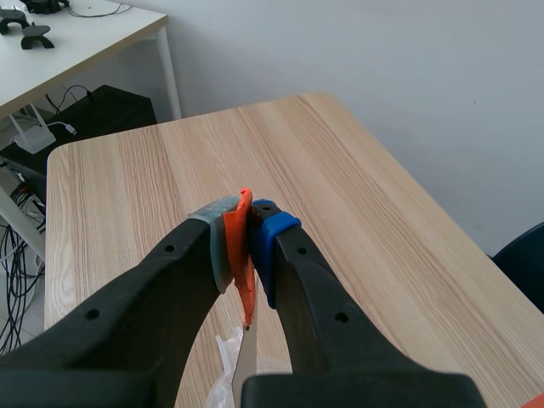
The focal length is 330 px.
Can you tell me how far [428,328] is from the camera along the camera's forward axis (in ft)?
1.380

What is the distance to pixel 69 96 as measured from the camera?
1.344m

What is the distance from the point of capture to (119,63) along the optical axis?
1.230 metres

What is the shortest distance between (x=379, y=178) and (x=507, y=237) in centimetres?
76.2

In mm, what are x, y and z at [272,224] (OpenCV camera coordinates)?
(-2, 7, 101)

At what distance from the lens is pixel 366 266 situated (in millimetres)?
477

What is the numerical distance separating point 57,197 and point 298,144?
0.430 m

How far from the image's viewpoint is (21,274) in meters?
1.196

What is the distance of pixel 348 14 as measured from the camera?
0.825 metres

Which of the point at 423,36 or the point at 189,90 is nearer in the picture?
the point at 423,36

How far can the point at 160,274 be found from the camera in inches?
3.06

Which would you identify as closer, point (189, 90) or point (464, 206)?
point (464, 206)

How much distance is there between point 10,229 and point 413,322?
1462 millimetres

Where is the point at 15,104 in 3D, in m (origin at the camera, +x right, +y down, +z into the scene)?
(-0.584, -0.219, 0.732)

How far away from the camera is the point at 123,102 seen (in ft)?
3.851

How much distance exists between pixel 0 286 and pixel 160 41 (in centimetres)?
105.0

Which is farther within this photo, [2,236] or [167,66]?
[2,236]

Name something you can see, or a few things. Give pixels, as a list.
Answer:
- knife blade (247, 365)
